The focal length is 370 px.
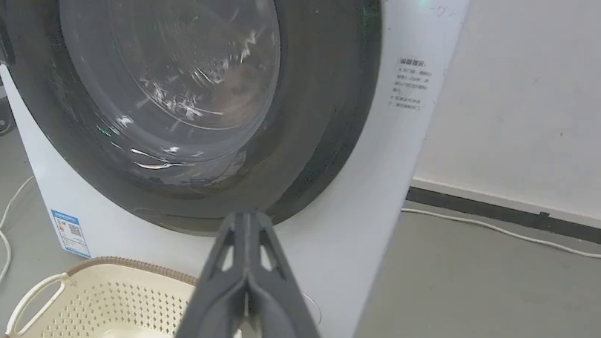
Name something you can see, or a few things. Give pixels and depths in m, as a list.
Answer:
- door (329, 87): 0.351 m

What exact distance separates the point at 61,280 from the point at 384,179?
1.595ft

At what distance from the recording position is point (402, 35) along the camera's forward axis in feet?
1.163

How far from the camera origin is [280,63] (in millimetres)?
374

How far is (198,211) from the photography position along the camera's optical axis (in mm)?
471

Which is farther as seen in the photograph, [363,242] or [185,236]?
[185,236]

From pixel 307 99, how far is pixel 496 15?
2.082 ft

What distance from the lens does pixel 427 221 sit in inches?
38.79

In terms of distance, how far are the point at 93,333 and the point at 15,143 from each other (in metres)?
0.916

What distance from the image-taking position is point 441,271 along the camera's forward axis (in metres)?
0.834

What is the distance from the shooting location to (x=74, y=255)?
0.720 metres

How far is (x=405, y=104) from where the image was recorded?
382 mm

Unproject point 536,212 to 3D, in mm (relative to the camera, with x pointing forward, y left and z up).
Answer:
(968, -568, -109)

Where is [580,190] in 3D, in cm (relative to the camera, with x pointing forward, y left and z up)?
(92.8, -64.0, -5.2)

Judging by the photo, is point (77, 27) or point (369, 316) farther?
point (369, 316)

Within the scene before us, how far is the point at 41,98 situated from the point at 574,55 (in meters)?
0.971

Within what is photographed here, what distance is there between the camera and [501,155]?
937 millimetres
